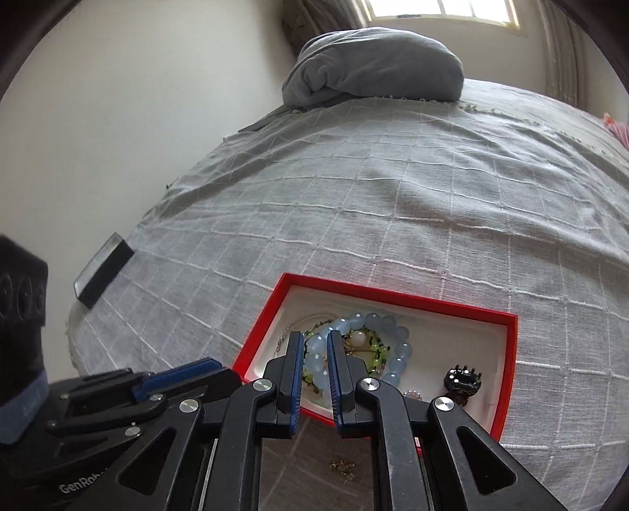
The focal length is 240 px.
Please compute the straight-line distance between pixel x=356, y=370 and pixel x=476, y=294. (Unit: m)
roughly 0.164 m
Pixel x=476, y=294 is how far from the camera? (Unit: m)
roughly 0.186 m
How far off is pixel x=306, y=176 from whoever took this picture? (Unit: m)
roughly 0.388 m
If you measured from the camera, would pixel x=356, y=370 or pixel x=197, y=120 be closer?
pixel x=356, y=370
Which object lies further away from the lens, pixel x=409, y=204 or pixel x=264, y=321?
pixel x=409, y=204
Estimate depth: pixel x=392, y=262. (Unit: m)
roughly 0.237 m
